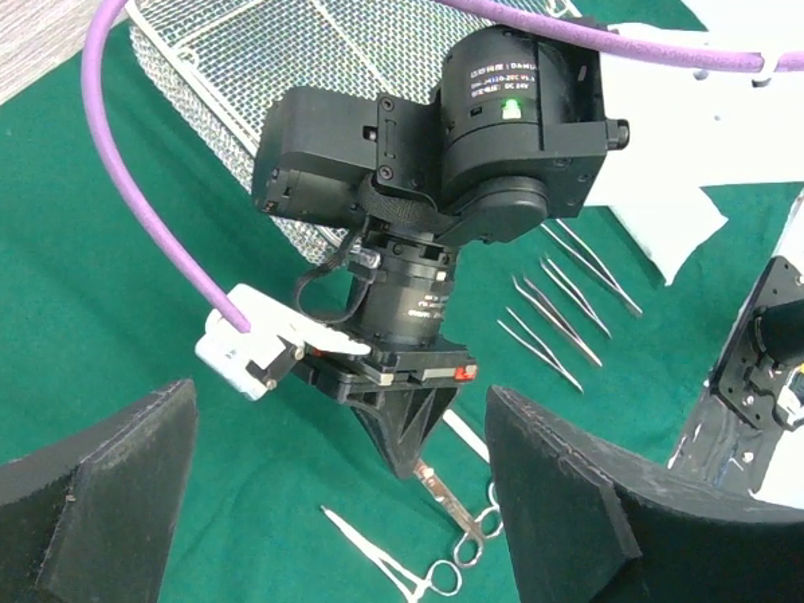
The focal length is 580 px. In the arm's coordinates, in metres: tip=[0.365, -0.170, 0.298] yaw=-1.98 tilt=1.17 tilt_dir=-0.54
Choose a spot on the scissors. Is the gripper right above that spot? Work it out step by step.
Scissors: at (388, 566)
Where the gripper would land: (224, 456)
Offset right in the image ≈ 0.124 m
Offset up in the image ≈ -0.076 m
Image right, in the arm's axes = (cos(yaw), sin(yaw)) = (cos(-1.98), sin(-1.98)) = (-0.398, -0.917)
Image up, in the arm's axes = (-sin(yaw), cos(yaw)) = (0.917, -0.398)
Move = offset right * image right + offset up * image up = 0.124 * (-0.398, -0.917) + (-0.076) * (0.917, -0.398) = (-0.119, -0.083) m
Goal = tip + move = (0.365, -0.170) + (-0.119, -0.083) = (0.246, -0.253) m
Distance to move = sqrt((-0.119)^2 + (-0.083)^2) = 0.145 m
Lined up (within 0.02 m)? 0.145 >= 0.02, so no
